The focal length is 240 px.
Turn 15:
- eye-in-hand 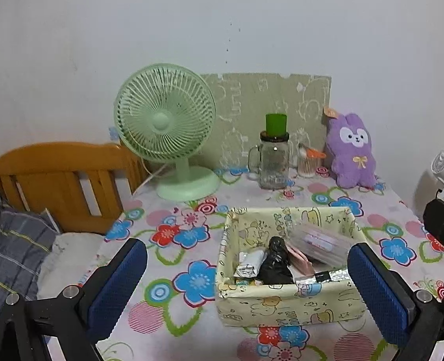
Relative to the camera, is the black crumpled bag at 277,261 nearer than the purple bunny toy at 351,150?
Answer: Yes
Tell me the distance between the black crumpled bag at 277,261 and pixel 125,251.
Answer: 10.3 inches
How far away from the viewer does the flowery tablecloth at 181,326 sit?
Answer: 11.5 inches
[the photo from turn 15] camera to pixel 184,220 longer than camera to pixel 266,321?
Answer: Yes
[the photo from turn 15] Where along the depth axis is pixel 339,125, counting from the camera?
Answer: 24.1 inches
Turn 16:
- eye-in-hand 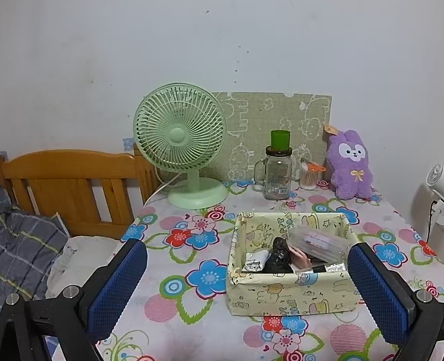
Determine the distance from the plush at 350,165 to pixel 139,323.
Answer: 25.4 inches
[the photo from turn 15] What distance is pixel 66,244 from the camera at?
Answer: 23.4 inches
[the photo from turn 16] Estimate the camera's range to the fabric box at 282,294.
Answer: 11.3 inches
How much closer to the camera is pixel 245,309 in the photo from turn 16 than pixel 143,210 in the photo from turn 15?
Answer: 9.8 inches
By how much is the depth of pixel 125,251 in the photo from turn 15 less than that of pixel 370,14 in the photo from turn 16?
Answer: 17.2 inches
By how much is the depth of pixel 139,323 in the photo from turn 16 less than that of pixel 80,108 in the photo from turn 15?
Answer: 14.4 inches
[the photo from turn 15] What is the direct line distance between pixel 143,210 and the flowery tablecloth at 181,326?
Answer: 12.7 inches
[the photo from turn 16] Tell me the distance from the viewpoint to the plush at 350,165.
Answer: 24.7 inches
